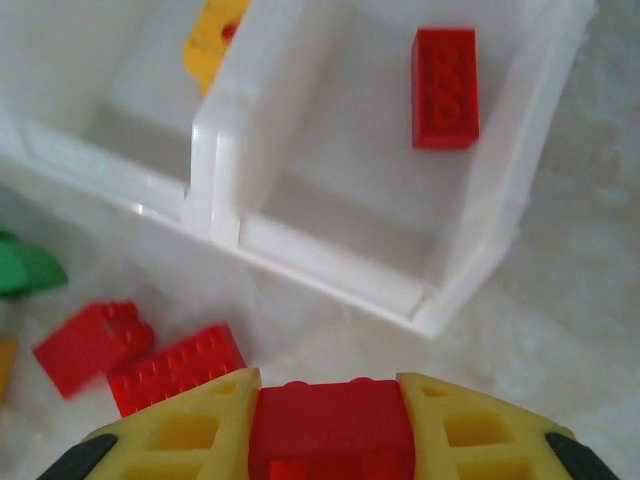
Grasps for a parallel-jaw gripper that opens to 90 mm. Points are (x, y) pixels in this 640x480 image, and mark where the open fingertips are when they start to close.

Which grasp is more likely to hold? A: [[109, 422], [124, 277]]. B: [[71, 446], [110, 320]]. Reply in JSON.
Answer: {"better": "A", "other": "finger_hits_object"}

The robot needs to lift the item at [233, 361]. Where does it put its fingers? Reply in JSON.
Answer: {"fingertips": [[131, 265], [169, 423]]}

